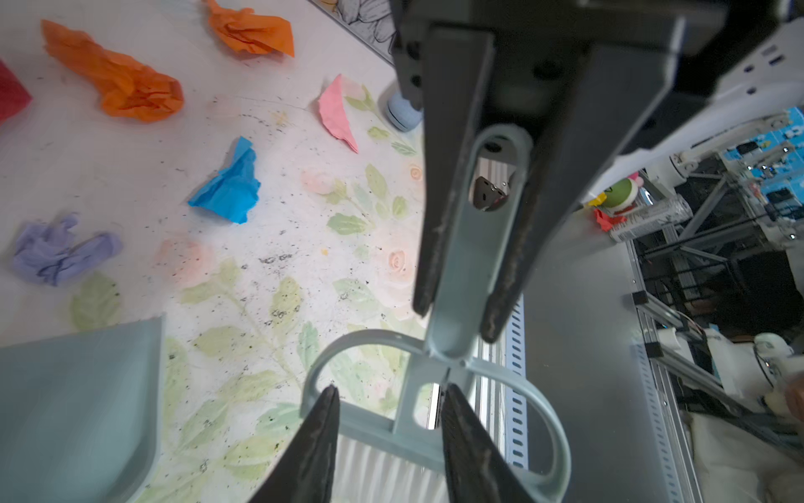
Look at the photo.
<question>If you crop this photo from the bottom edge upward, is the lilac scrap at pixel (60, 266) the last of the two to be cut away, compared with the dustpan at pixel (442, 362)?</question>
<answer>yes</answer>
<question>Reading this photo left to right like a line of text, which comes first, the blue scrap at pixel (227, 196) or the lilac scrap at pixel (60, 266)?</question>
<answer>the lilac scrap</answer>
<question>A speaker who always confuses left and right asks for 'the right one' of the dustpan and the blue scrap at pixel (227, 196) in this picture. Which do they actually want, the blue scrap at pixel (227, 196) or the dustpan?</question>
<answer>the blue scrap</answer>
<question>If a lamp at the camera lit two equally pale objects, which would get more light, the blue scrap at pixel (227, 196) or the dustpan?</question>
<answer>the dustpan</answer>
<question>If both were identical tools, which would look smaller to this wrist camera, the lilac scrap at pixel (60, 266) or the dustpan?</question>
<answer>the lilac scrap</answer>
<question>To drag a selection box from the center of the dustpan to the center of the lilac scrap at pixel (60, 266) in top-origin pixel coordinates, would the y displacement be positive or negative?</question>
<answer>negative</answer>
